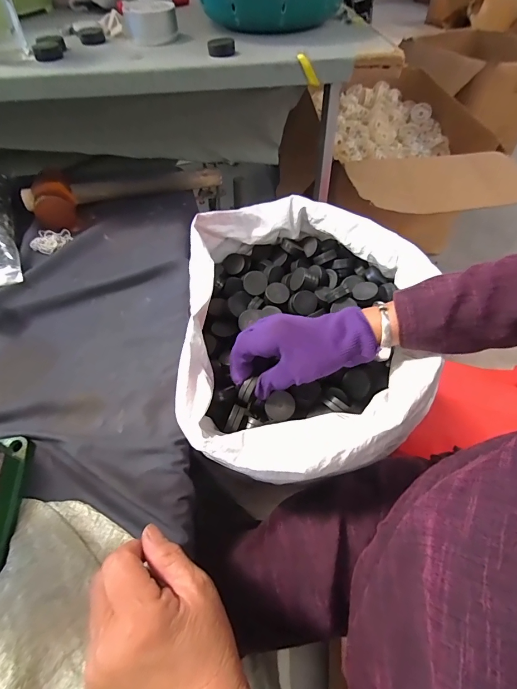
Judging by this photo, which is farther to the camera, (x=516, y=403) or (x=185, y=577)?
(x=516, y=403)

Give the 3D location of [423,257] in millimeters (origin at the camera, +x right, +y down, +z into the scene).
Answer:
(200, -106, 423)

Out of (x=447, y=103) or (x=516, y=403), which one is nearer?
(x=516, y=403)

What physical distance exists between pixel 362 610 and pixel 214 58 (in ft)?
1.912

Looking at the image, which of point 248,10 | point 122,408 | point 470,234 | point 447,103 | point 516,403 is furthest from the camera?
point 470,234

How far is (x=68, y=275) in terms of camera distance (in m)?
0.463

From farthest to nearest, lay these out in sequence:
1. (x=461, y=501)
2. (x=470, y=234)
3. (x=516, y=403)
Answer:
(x=470, y=234)
(x=516, y=403)
(x=461, y=501)

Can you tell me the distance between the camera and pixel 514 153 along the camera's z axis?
1.525 metres

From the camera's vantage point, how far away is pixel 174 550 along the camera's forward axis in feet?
0.811

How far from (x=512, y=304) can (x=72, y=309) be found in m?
0.470

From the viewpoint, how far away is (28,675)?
22.0 cm

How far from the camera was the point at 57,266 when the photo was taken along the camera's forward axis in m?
0.475

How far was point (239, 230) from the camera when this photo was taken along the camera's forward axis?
48.8 cm

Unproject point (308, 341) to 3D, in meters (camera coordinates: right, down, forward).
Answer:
(0.047, -0.002, 0.332)

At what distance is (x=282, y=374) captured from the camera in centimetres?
34.8

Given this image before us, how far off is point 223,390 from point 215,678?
0.238 meters

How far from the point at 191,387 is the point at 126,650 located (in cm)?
20.2

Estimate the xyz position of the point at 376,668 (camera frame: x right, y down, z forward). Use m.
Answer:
(0.082, 0.225, 0.242)

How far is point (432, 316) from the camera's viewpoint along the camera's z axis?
32.4 cm

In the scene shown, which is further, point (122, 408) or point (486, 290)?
point (122, 408)

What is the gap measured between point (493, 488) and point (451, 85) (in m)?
1.770

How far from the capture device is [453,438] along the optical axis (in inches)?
26.21

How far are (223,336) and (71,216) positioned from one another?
308 mm
